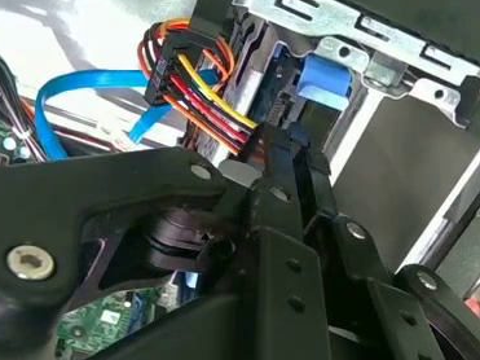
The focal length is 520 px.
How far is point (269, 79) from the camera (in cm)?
17.6
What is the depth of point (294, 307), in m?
0.084
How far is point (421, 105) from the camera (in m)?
0.257
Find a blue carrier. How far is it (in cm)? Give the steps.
Pixel: (321, 84)
Opposite edges: (300, 73), (347, 90)
Span in pixels = √((347 − 300)² + (90 − 73)²) = 50 px
Actual span ≈ 1.6 cm
Depth = focal length × actual span ÷ span in pixels = 520 × 1.6 ÷ 50 = 16.6 cm
